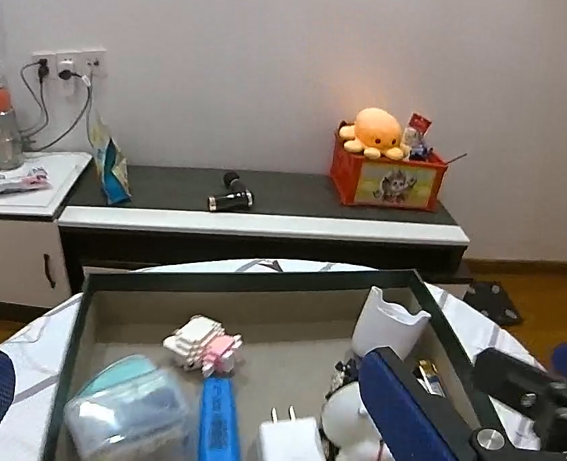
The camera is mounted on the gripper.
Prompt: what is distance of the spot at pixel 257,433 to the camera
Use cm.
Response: 26.4 cm

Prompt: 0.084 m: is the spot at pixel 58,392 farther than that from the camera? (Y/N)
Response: Y

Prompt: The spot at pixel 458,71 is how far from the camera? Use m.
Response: 1.293 m

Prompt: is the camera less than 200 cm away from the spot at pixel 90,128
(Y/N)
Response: Y

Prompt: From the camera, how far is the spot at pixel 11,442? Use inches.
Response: 8.3 in

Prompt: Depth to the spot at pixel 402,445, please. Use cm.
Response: 9.1 cm

